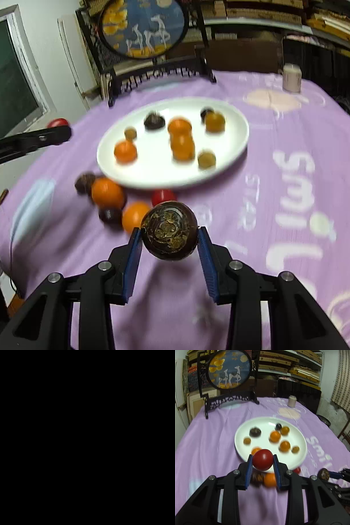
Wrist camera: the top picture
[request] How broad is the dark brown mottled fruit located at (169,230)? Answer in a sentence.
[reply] The width across the dark brown mottled fruit located at (169,230) works out to 3.7cm.
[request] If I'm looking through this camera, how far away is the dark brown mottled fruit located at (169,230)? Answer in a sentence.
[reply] The distance from the camera to the dark brown mottled fruit located at (169,230) is 10.8cm.
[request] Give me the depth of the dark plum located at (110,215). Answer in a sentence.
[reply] In this image, the depth of the dark plum located at (110,215) is roughly 19.0cm.
